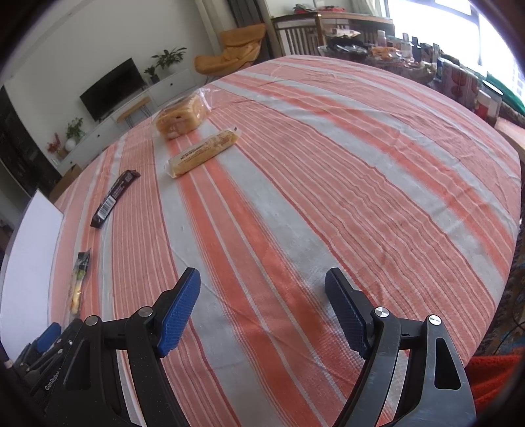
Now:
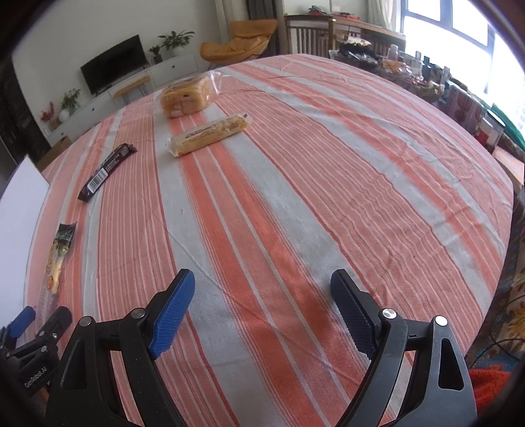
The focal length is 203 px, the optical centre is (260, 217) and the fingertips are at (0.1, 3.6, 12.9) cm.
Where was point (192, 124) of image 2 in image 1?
[188, 143]
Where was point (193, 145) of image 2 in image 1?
[189, 164]
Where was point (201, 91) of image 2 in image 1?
[192, 110]
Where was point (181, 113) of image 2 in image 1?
[177, 134]
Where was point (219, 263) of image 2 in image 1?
[217, 275]
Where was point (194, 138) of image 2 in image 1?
[188, 158]
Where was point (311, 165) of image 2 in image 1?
[301, 169]
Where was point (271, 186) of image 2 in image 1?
[261, 196]
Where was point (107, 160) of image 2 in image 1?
[113, 188]
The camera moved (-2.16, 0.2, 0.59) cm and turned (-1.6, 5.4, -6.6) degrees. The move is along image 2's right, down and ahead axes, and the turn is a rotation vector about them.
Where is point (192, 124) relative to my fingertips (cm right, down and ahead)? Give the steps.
Match in image 1: (188, 143)
Lens distortion: too large to triangulate
Depth ≈ 25.4 cm
Right of the camera ≈ -9.6 cm
Down from the camera ≈ -13.2 cm
Offset = (right, down, depth) − fingertips = (-9.6, -13.2, 25.4) − (0.1, 3.6, 12.9) = (-9.7, -16.8, 12.5) cm
Between the fingers? no
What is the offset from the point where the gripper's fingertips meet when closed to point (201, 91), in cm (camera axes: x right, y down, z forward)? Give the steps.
Match in image 1: (192, 110)
Lens distortion: too large to triangulate
Depth ≈ 24.8 cm
Right of the camera ≈ -8.6 cm
Down from the camera ≈ -18.7 cm
Offset = (right, down, depth) − fingertips = (-8.6, -18.7, 24.8) − (0.1, 3.6, 12.9) = (-8.7, -22.3, 11.9) cm
Between the fingers? no
